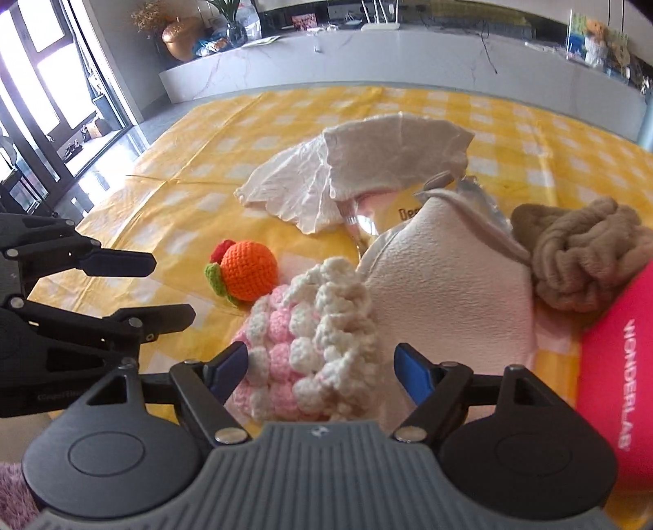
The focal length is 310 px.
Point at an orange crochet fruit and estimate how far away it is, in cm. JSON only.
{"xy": [248, 266], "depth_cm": 19.0}
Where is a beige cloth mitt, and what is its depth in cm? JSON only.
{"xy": [572, 252], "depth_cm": 12.5}
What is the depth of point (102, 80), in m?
1.51
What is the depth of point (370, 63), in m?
1.26
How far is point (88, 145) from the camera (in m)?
2.04
